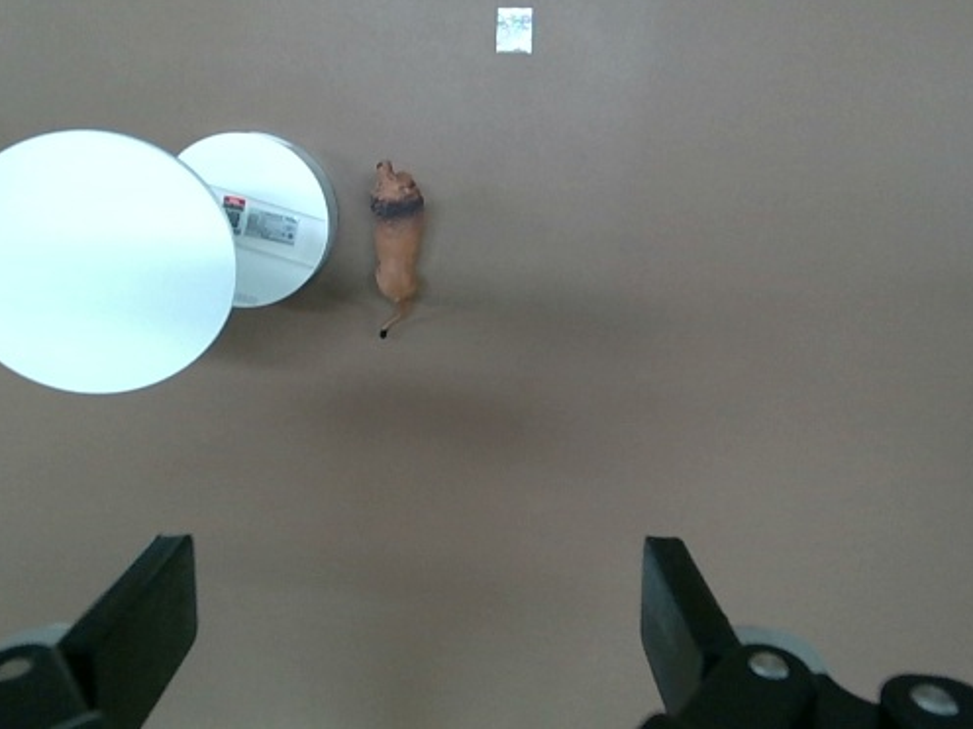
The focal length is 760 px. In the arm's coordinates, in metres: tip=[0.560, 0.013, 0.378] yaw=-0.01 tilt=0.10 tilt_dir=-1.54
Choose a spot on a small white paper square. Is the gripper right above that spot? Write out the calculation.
Small white paper square: pixel (512, 18)
Spot straight below the gripper: (452, 251)
Gap right in the picture ≈ 0.044 m
Gap up in the picture ≈ 0.159 m
Picture right, in the arm's axes = (cos(yaw), sin(yaw)) = (cos(-0.01), sin(-0.01)) = (1.000, -0.010)
Picture up, in the arm's axes = (-sin(yaw), cos(yaw)) = (0.010, 1.000)
Move = gap right × picture right + gap up × picture up = 0.044 × (1.000, -0.010) + 0.159 × (0.010, 1.000) = (0.046, 0.159) m
New position = tip + move = (0.560, 0.013) + (0.046, 0.159) = (0.606, 0.172) m
Length of the move = √(0.046² + 0.159²) = 0.166 m
Lined up (within 0.02 m)? 0.166 ≥ 0.02, so no
